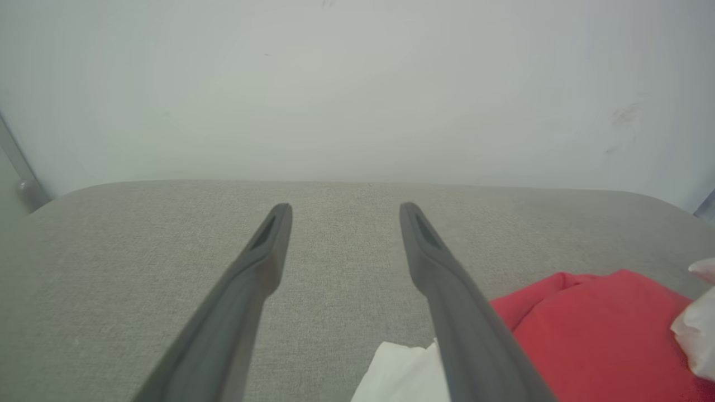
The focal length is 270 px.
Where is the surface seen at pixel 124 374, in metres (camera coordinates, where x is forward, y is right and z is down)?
(0.182, -0.162, 0.128)

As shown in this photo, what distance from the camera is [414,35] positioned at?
507 millimetres

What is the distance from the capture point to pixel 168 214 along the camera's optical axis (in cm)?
33.6

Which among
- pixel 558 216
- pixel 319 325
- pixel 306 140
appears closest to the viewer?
pixel 319 325

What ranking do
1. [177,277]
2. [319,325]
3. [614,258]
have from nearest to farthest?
[319,325] → [177,277] → [614,258]

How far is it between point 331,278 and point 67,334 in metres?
0.215

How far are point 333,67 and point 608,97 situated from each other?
0.640 m

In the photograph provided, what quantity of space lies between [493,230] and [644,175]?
77.0 centimetres

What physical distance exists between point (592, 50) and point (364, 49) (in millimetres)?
488

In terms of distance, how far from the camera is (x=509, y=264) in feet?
0.985

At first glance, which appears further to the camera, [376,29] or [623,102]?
[623,102]

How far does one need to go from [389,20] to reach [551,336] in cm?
52.1

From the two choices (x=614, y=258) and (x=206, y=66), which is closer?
(x=614, y=258)

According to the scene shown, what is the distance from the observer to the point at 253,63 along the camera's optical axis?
1.662 ft

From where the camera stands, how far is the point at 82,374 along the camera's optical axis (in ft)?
0.586

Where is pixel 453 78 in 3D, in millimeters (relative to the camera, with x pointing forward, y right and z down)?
(556, 202, -234)

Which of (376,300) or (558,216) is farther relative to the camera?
(558,216)

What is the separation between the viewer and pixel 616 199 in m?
0.488

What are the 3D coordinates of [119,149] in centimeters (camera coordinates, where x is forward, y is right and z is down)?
(56.8, -50.4, -9.2)

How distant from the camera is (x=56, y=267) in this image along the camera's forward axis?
25.4cm

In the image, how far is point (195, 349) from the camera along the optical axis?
0.053 meters

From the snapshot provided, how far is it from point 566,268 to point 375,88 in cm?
43.6

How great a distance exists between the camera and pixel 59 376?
17.5 centimetres
